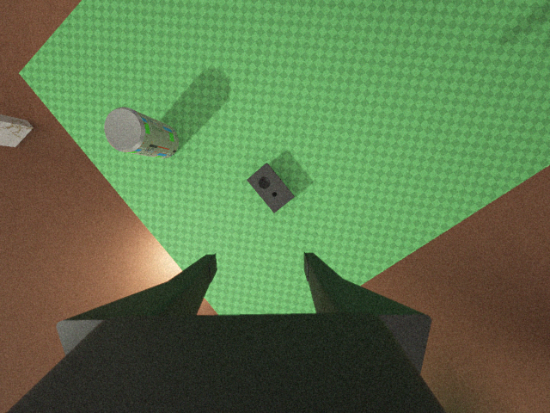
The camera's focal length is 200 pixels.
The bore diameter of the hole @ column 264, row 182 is 25 millimeters.
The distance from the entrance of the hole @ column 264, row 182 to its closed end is 12 millimeters.
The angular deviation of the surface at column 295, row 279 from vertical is 90°.
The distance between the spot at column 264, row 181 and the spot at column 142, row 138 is 225 millimeters.
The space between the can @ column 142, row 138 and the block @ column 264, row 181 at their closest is 172 millimeters.
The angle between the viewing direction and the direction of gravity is 9°.
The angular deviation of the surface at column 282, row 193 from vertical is 89°.
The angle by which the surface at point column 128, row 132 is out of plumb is 90°.
